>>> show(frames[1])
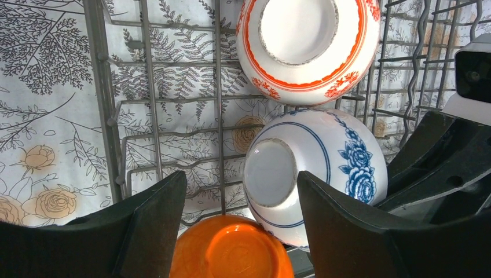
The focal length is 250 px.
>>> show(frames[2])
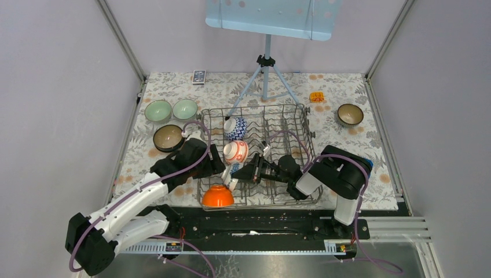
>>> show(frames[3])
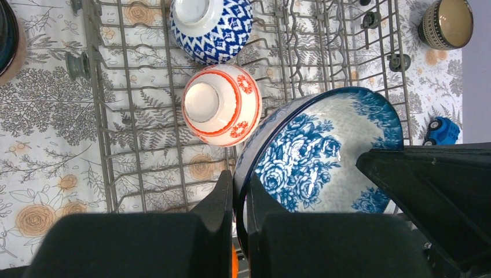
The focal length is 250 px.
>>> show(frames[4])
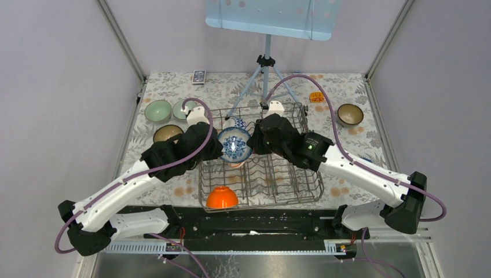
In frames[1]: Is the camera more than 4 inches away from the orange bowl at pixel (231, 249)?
Yes.
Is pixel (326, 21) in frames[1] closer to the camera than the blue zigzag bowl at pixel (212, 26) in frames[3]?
Yes.
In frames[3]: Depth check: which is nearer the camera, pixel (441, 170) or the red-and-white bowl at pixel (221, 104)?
Pixel (441, 170).
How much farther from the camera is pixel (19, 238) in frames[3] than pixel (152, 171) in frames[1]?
3.1 inches.
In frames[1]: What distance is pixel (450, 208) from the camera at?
6.5 inches.
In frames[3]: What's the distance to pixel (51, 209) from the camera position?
12.3 inches.
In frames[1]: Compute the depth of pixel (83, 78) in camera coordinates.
7.2 inches.
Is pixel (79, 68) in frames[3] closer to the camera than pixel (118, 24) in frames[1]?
No.
